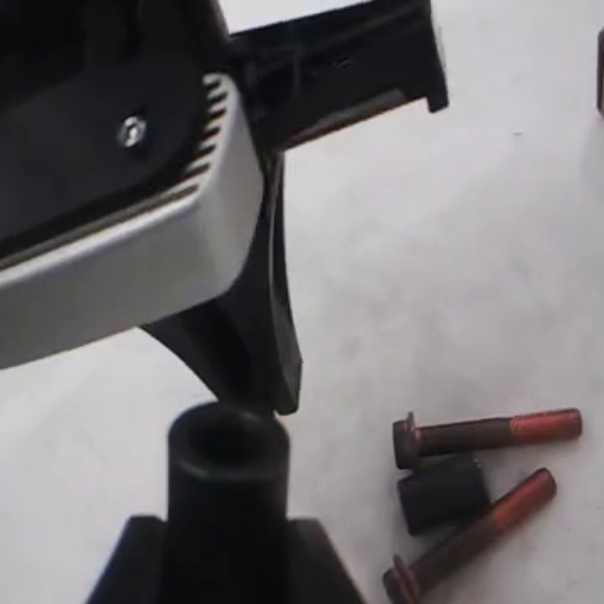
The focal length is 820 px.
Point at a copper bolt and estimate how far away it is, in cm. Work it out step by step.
Pixel: (409, 582)
Edge pixels: (391, 602), (533, 473)
Size in the image = sqrt((533 - 391)**2 + (602 - 473)**2) = 192 px
Actual size ~ 6.9 cm
Distance = focal length * actual size / size in the image = 820 * 6.9 / 192 = 29.5 cm
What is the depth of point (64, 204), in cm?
13.6
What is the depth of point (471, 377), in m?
0.33
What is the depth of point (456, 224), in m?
0.36
